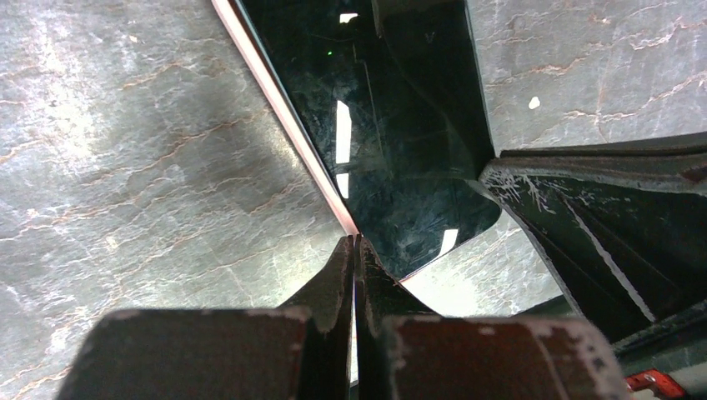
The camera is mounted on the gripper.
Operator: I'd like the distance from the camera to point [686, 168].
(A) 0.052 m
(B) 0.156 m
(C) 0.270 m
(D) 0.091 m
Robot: (D)
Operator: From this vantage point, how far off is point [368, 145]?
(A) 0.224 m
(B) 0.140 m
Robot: (B)
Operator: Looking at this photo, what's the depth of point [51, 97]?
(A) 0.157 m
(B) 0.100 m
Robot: (B)
